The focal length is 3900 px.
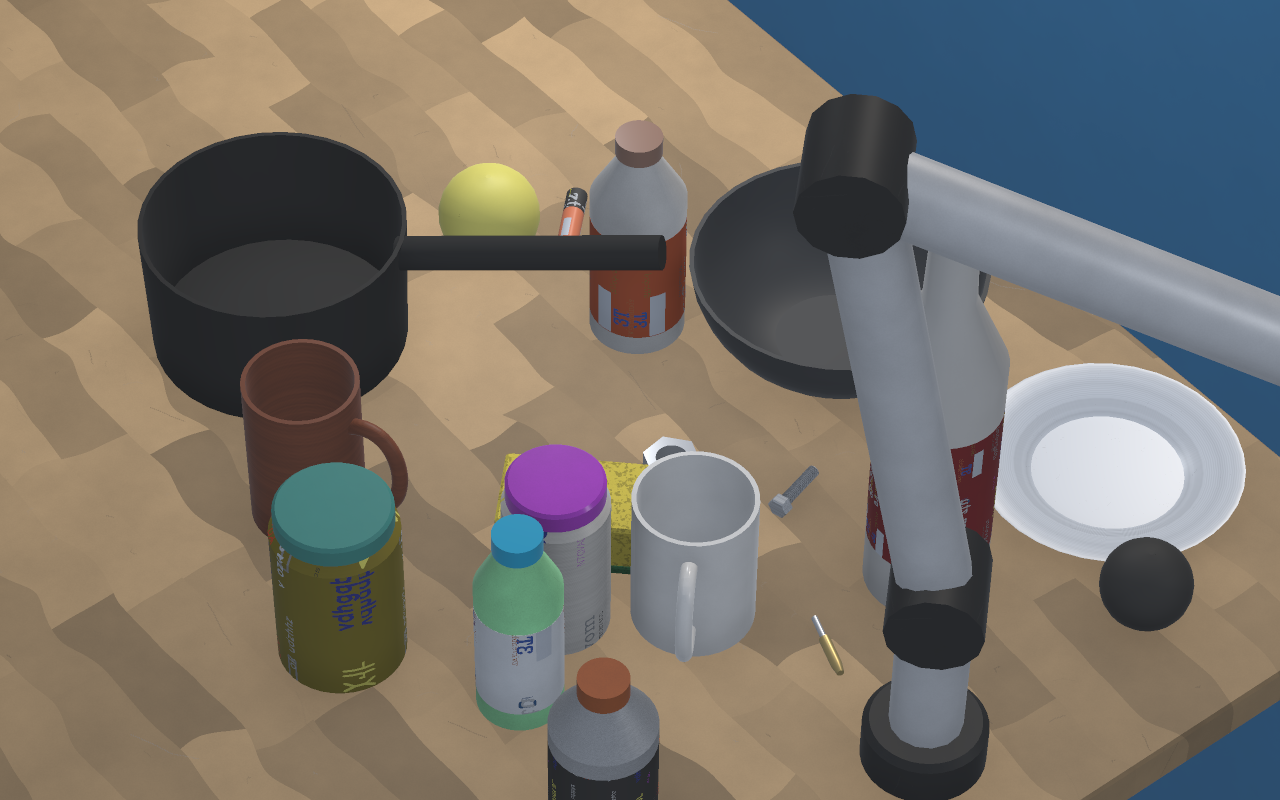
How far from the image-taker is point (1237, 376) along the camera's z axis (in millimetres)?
2862

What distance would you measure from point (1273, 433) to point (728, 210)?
54.8cm

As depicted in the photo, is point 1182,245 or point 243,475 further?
point 1182,245

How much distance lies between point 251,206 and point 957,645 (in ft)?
2.095

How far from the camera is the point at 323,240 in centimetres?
257.6

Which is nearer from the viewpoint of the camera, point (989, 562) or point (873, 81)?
point (989, 562)

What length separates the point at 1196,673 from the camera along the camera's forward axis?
7.657 feet

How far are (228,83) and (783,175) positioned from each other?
0.416 meters

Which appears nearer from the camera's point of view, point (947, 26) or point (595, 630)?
point (595, 630)

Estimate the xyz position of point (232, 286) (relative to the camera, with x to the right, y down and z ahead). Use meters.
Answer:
(-0.267, -0.074, 2.550)

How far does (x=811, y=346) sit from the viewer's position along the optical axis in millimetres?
2516

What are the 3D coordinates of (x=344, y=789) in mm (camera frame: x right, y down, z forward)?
(-172, 227, 2267)

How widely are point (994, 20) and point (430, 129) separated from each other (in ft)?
1.599

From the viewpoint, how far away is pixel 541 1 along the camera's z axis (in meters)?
2.758

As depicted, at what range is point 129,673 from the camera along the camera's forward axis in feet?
7.633

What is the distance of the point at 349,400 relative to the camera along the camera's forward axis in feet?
7.648

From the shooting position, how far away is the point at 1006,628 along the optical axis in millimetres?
2357
